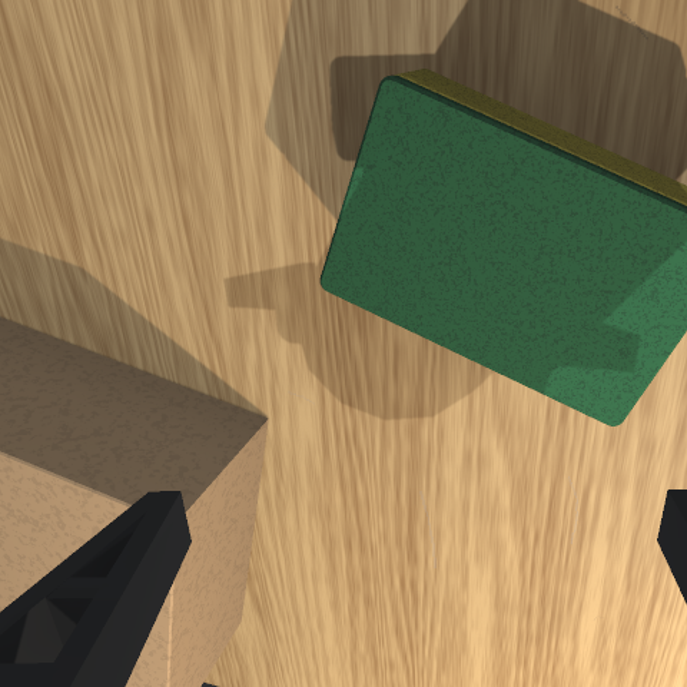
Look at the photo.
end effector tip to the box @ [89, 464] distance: 209 millimetres
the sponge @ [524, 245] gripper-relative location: 30 millimetres right, then 9 millimetres up, then 109 millimetres forward
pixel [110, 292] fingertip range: 252 millimetres
